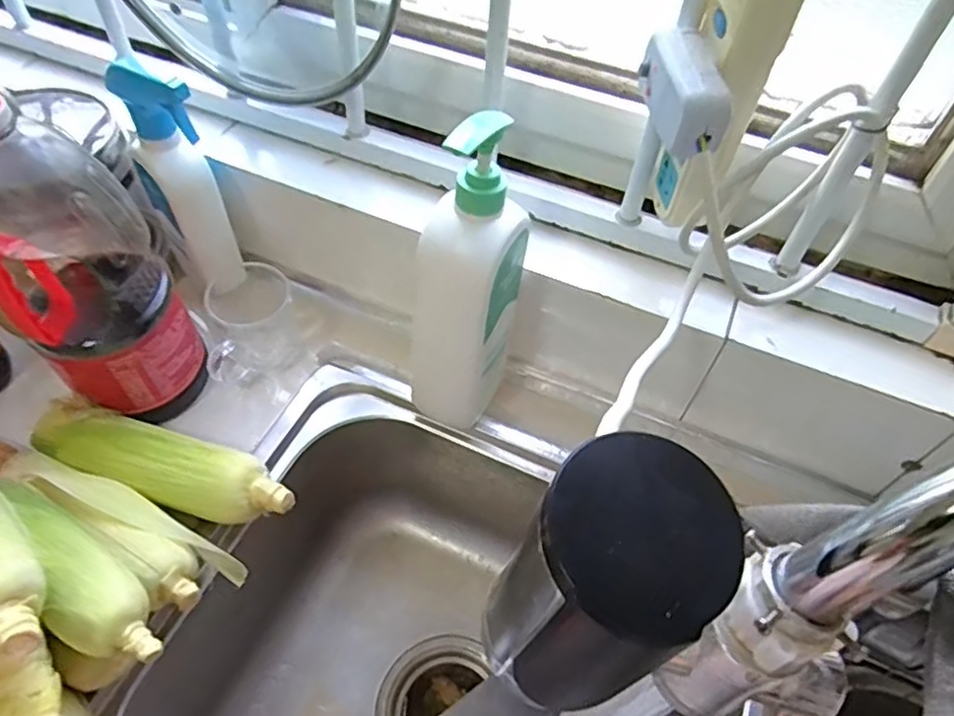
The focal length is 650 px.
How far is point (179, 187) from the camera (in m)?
0.56
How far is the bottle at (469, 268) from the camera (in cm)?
49.6
